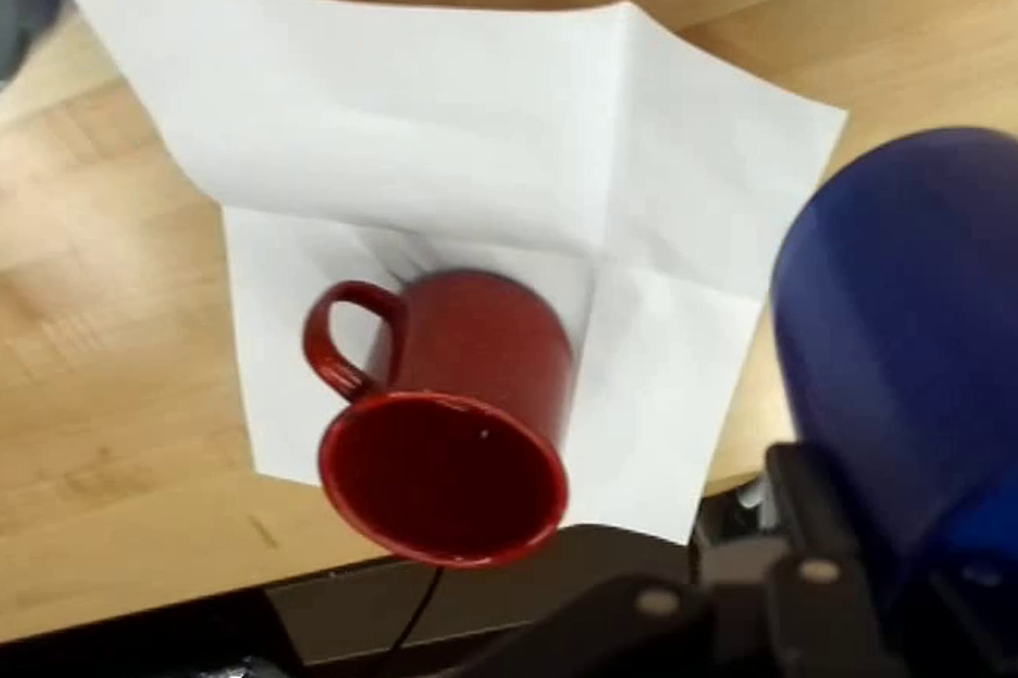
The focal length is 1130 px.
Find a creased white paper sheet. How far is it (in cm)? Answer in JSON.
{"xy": [547, 150], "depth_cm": 36.2}
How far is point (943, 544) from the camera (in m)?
0.131
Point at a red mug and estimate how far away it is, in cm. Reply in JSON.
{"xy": [438, 450], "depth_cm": 45.1}
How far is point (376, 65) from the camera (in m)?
0.318
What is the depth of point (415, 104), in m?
0.338
